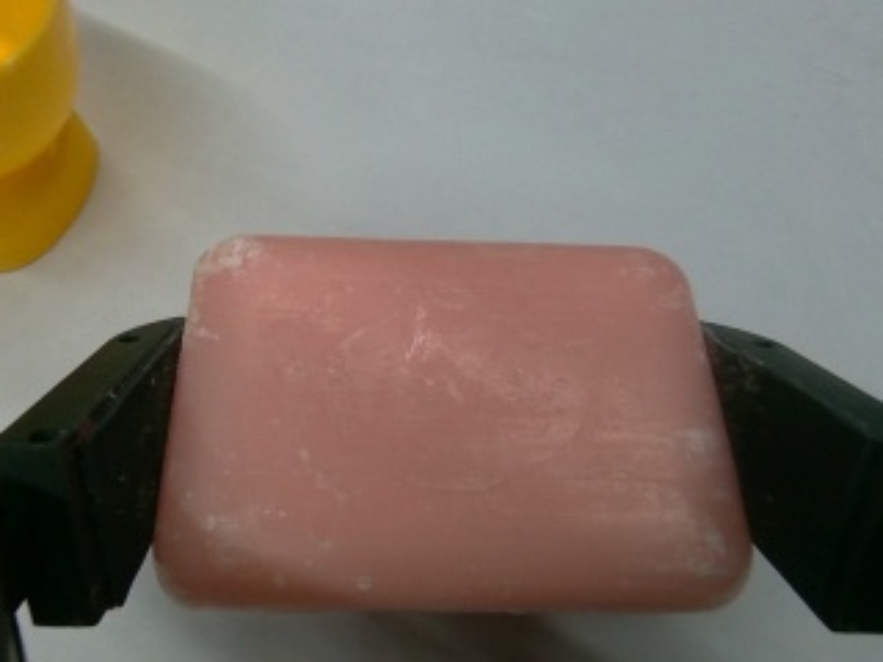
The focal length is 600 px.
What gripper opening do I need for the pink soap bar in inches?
about 1.9 inches
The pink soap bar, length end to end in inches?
about 2.9 inches
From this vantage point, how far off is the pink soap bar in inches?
about 3.0 inches
